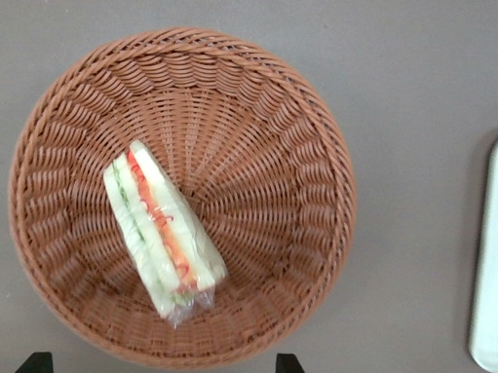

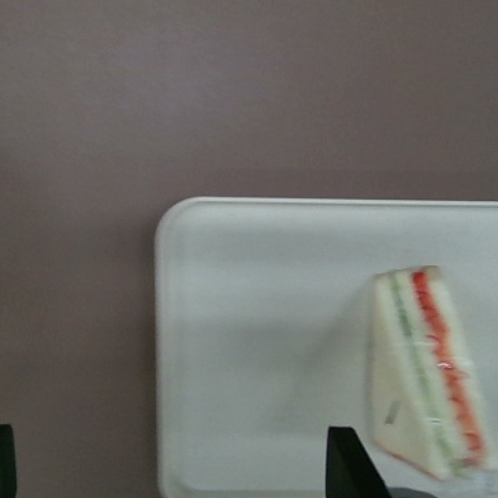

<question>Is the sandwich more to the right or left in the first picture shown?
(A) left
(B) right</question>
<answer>A</answer>
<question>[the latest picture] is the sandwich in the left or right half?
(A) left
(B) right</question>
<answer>B</answer>
